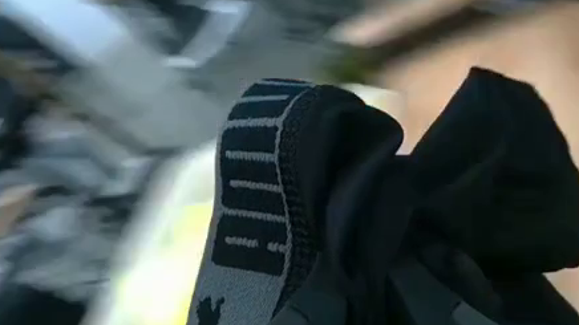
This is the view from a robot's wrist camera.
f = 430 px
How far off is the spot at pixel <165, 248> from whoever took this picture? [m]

0.471 m

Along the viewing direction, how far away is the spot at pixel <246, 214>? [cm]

11.4 cm

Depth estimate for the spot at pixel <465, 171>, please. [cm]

10.6 cm

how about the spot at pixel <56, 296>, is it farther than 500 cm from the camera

no

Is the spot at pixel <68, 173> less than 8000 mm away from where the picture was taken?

yes

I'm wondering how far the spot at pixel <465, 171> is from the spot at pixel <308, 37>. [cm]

286.1 cm

